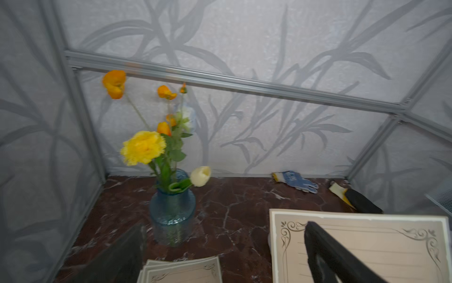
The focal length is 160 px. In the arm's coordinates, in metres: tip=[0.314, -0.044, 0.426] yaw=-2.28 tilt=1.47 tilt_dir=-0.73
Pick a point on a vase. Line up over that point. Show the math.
Vase: at (172, 208)
Where the gripper would land: below the picture
Gap right in the picture: about -0.085 m
Gap up in the picture: about 0.196 m
Picture right, in the arm's axes = (cos(yaw), sin(yaw)) = (cos(-2.28), sin(-2.28)) = (-0.651, -0.759)
Picture up, in the arm's axes = (-sin(yaw), cos(yaw)) = (0.759, -0.651)
Move = gap right * picture right + gap up * picture up = -0.085 * (-0.651, -0.759) + 0.196 * (0.759, -0.651) = (0.204, -0.063) m
New position = tip + move = (0.314, -0.044) + (0.204, -0.063) = (0.518, -0.107) m
Distance to move = sqrt(0.204^2 + (-0.063)^2) = 0.214 m
Already lined up (within 0.02 m)? 0.214 >= 0.02, so no
